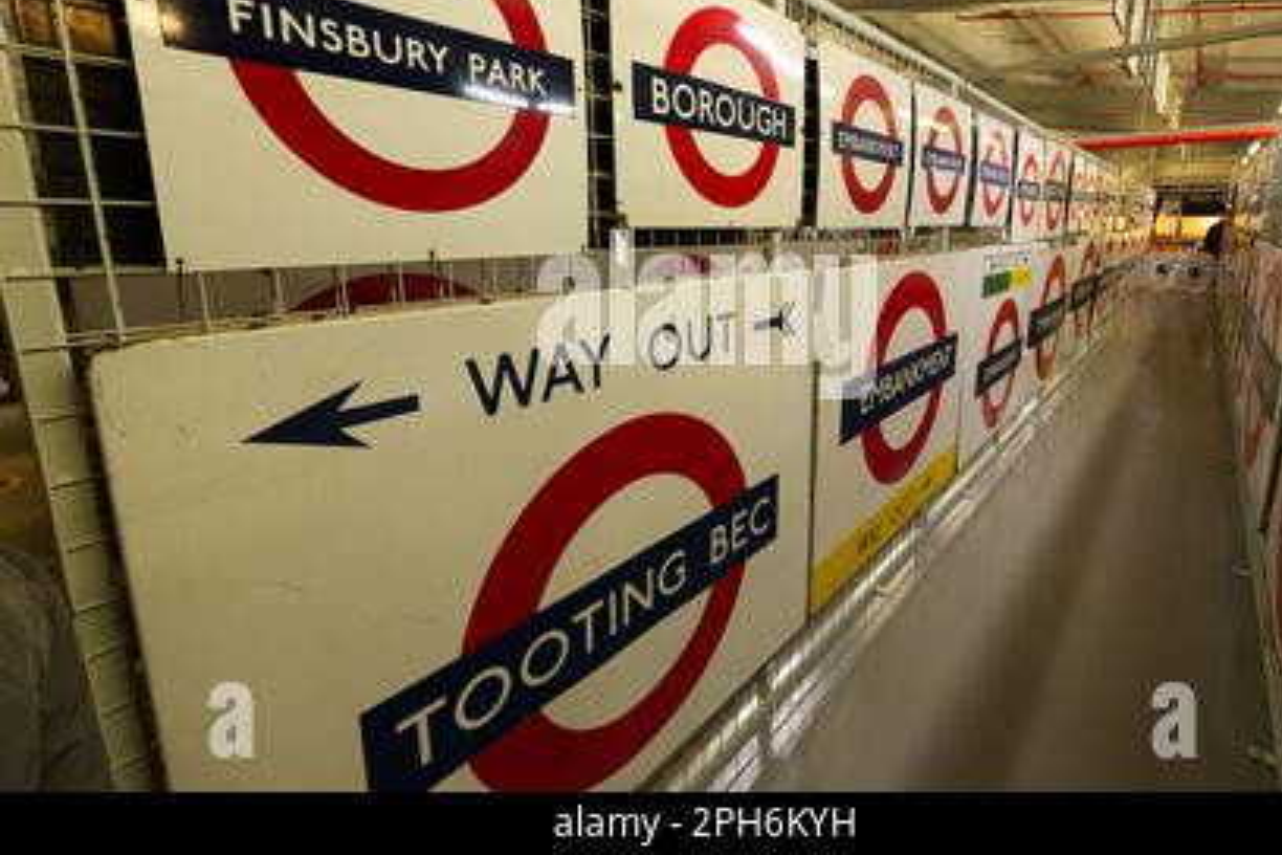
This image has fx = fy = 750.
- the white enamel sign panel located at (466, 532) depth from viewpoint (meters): 1.32
